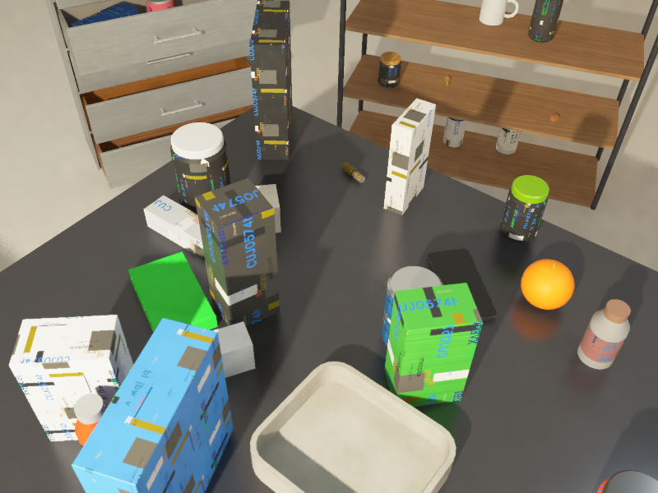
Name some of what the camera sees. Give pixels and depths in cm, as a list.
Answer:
- bottle (604, 335): 87.7 cm

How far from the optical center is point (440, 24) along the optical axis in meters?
1.988

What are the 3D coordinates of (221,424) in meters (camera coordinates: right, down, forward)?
(-0.126, 0.210, 0.796)

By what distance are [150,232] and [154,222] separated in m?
0.023

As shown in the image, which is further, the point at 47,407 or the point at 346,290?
the point at 346,290

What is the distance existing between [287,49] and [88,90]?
3.534 ft

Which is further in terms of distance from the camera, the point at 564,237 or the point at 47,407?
the point at 564,237

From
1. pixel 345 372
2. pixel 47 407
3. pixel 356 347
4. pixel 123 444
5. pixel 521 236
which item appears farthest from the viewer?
pixel 521 236

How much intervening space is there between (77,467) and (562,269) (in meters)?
0.685

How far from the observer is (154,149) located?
2.108m

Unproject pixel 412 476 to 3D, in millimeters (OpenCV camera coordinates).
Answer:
(100, 275, 807)

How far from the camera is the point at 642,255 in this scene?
197.2cm

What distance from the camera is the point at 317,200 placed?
1.162 m

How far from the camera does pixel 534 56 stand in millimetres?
1865

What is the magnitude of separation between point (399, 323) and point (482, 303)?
0.804ft

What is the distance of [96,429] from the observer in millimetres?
626

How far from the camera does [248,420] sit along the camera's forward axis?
2.820 feet

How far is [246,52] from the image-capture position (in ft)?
7.088
